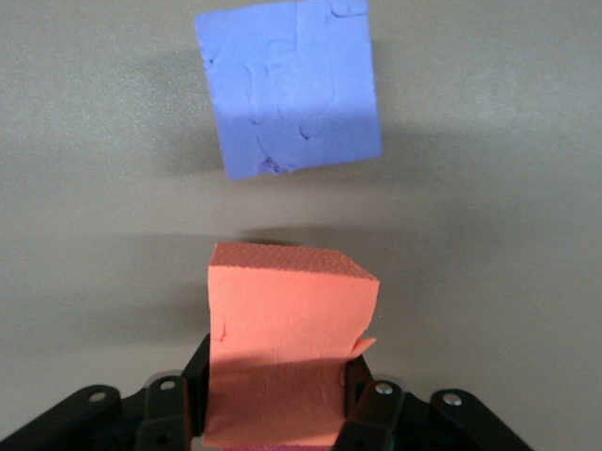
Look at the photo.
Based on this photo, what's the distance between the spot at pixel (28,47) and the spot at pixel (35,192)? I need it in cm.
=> Looks like 7.0 centimeters.
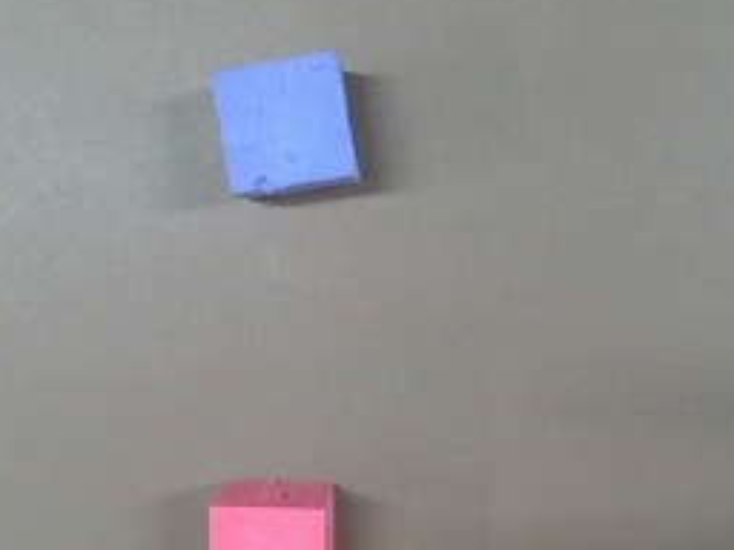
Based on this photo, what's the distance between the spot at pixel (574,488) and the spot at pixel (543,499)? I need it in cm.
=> Looks like 1.8 centimeters.
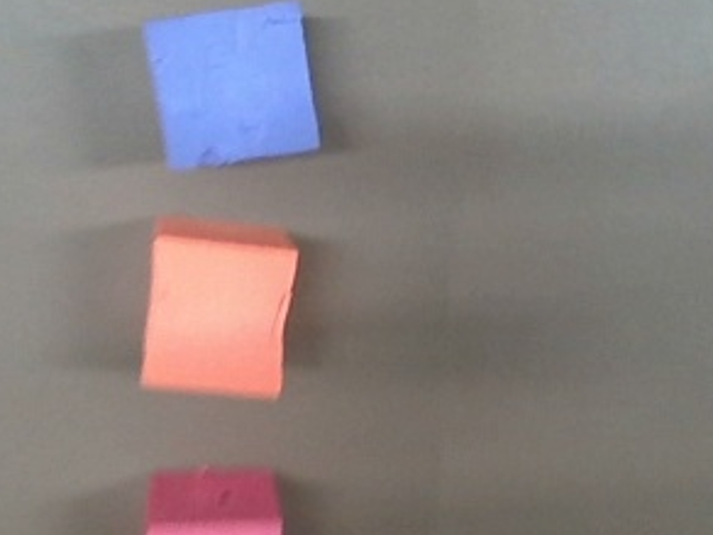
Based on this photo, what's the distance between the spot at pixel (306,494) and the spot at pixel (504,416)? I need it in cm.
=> Looks like 11.0 centimeters.
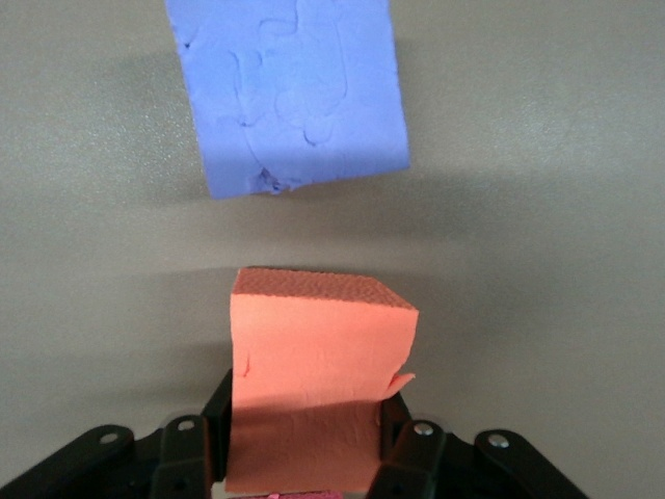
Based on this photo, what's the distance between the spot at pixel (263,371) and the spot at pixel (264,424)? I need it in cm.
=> Looks like 1.9 centimeters.
